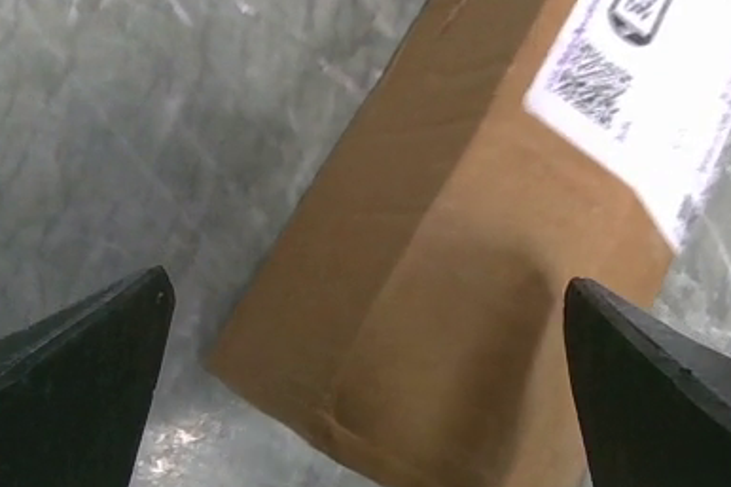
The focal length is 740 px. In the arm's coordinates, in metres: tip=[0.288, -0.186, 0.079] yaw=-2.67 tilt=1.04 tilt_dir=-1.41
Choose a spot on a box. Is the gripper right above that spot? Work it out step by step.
Box: at (548, 124)
Going straight down, the gripper lands at: (363, 293)
Offset right in the image ~ 0.039 m
Offset up in the image ~ 0.037 m
Image right, in the arm's axes = (cos(yaw), sin(yaw)) = (cos(-2.67), sin(-2.67)) = (-0.891, -0.454)
Image up, in the arm's axes = (-sin(yaw), cos(yaw)) = (0.454, -0.891)
Move = offset right * image right + offset up * image up = 0.039 * (-0.891, -0.454) + 0.037 * (0.454, -0.891) = (-0.018, -0.051) m
Target = tip + move = (0.288, -0.186) + (-0.018, -0.051) = (0.270, -0.237) m
Length of the move = sqrt((-0.018)**2 + (-0.051)**2) = 0.054 m
Lined up (within 0.02 m)? 0.054 >= 0.02, so no
